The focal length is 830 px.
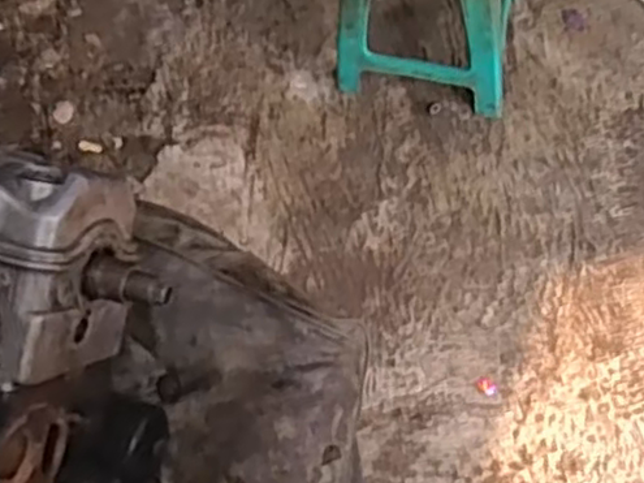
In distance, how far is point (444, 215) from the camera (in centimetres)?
147.9

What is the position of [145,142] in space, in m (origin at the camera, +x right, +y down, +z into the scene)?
(-0.325, -0.184, 1.567)

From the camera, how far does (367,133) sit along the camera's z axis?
1570mm

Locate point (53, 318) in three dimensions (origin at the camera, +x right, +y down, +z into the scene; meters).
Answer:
(-0.189, 0.054, 0.616)

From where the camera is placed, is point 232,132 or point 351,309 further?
point 232,132

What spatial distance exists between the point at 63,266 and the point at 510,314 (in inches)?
37.19

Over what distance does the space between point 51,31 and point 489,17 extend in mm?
864

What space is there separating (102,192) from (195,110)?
97.9cm

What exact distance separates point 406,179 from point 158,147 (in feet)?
1.520

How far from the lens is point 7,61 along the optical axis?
162.4cm

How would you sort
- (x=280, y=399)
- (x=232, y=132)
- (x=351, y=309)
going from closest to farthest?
(x=280, y=399), (x=351, y=309), (x=232, y=132)

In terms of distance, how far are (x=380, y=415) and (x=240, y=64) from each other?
0.724 m

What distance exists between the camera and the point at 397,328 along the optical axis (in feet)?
4.630

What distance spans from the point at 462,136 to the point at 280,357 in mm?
835

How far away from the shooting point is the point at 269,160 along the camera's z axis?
1.556 m

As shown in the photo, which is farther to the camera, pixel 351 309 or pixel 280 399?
pixel 351 309

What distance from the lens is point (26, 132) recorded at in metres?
1.577

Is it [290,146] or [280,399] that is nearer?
[280,399]

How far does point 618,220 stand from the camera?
1446mm

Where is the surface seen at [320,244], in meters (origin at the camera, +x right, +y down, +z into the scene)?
(-0.001, 0.004, 1.489)

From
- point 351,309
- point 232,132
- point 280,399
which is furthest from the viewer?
point 232,132

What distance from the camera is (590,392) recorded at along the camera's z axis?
133.7 centimetres

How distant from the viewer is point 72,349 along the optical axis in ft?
2.124
